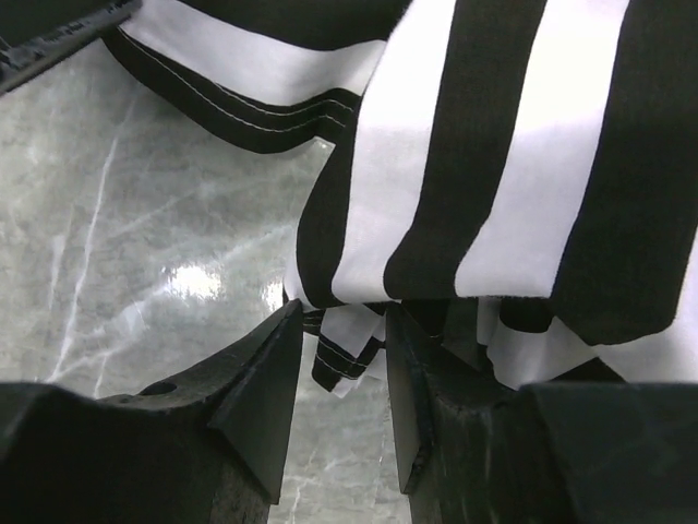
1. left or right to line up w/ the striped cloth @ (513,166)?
Right
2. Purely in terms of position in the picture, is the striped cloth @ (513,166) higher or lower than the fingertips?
Higher
